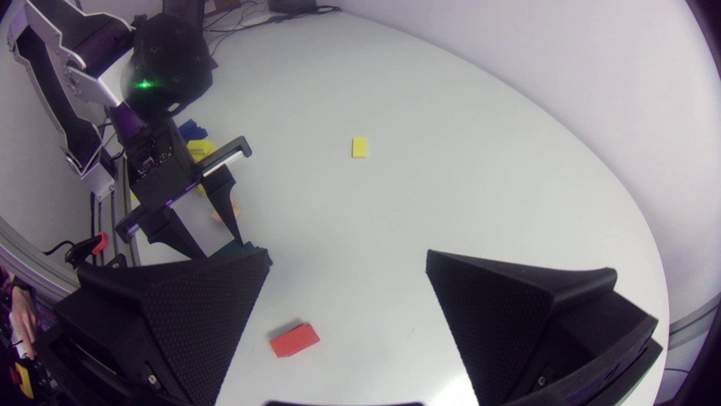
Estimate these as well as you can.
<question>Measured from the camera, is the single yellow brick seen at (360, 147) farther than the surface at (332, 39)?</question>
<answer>No</answer>
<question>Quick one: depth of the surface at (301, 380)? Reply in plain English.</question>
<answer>Along the camera's viewing axis, the surface at (301, 380) is 216 mm out.</answer>
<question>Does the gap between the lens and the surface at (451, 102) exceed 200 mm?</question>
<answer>Yes</answer>
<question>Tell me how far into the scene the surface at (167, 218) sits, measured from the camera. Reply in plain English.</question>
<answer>The photo places the surface at (167, 218) at a depth of 192 mm.</answer>
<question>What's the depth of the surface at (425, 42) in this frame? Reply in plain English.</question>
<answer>Measured from the camera, the surface at (425, 42) is 678 mm away.</answer>
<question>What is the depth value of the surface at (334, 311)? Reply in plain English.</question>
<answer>The estimated depth of the surface at (334, 311) from the camera is 264 mm.</answer>
